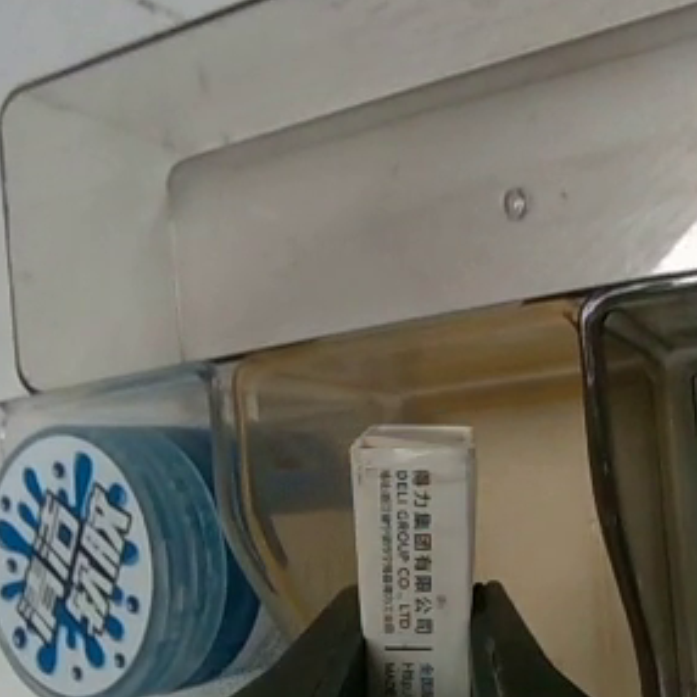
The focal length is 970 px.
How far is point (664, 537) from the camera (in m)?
0.220
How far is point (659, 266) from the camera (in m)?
0.230
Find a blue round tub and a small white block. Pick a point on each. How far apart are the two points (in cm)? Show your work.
Blue round tub: pixel (93, 559), depth ~ 20.8 cm
Small white block: pixel (413, 522), depth ~ 11.8 cm
Gap across the image ~ 7.5 cm
Depth gap = 20.8 - 11.8 = 9.0 cm
Distance = sqrt(gap across the image**2 + depth gap**2) = sqrt(7.5**2 + 9.0**2) = 11.7 cm
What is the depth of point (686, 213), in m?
0.227
